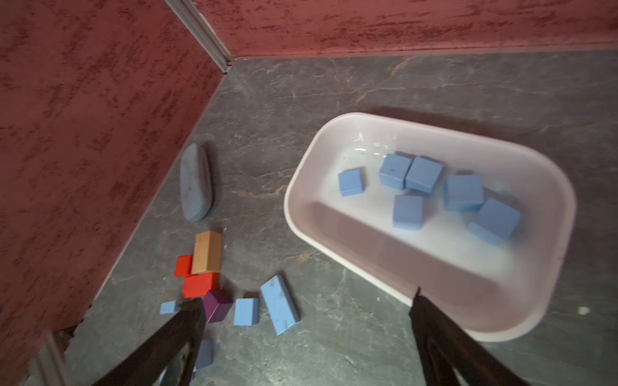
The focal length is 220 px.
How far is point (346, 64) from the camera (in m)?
0.408
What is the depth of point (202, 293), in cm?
33.0
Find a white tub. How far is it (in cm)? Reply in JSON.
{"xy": [368, 257], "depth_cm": 26.8}
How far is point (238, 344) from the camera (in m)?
0.296
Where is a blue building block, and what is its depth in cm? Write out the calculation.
Position in the image: (425, 175)
Edge pixels: (417, 190), (430, 160)
Size in pixels = √((430 − 417)² + (190 − 160)²) = 33 px
True size ≈ 3.6 cm
Distance = focal length × true size ÷ size in pixels = 220 × 3.6 ÷ 33 = 24.0 cm
